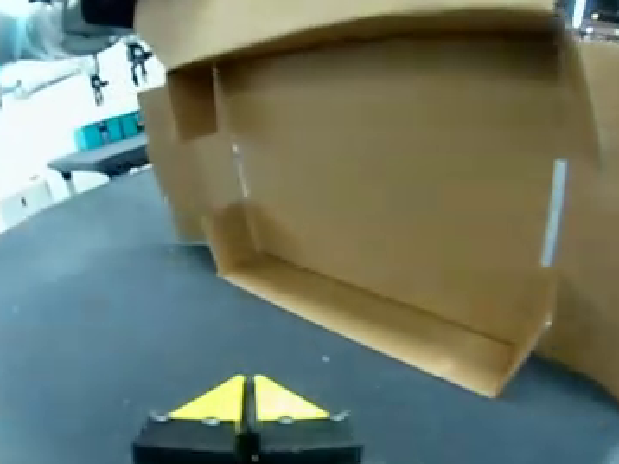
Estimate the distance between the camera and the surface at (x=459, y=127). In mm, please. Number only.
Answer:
134
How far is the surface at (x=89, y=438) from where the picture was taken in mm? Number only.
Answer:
120
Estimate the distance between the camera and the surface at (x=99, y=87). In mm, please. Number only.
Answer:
1757
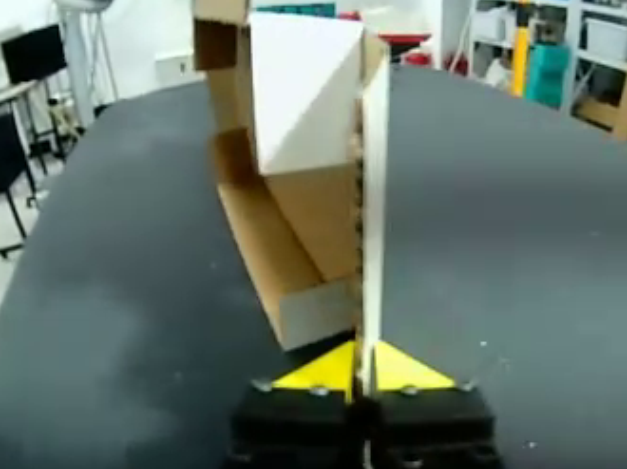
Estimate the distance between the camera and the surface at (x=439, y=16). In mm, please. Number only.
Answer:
3017
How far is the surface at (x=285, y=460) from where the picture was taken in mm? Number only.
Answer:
72
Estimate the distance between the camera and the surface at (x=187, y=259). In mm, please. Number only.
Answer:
250
